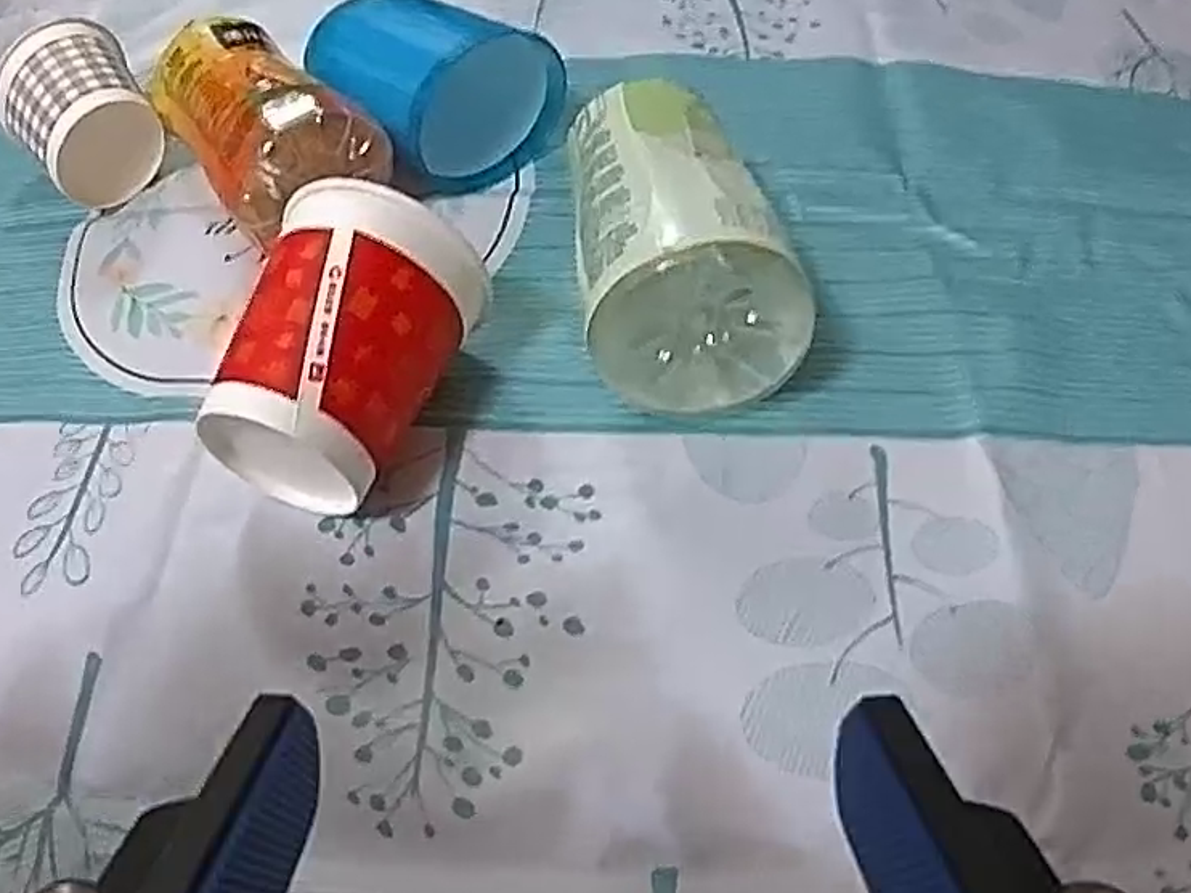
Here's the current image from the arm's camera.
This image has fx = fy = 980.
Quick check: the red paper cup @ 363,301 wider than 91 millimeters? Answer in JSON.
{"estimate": false}
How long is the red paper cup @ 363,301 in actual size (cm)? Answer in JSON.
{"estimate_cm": 9.6}
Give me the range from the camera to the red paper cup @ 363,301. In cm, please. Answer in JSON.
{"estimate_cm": 25.8}
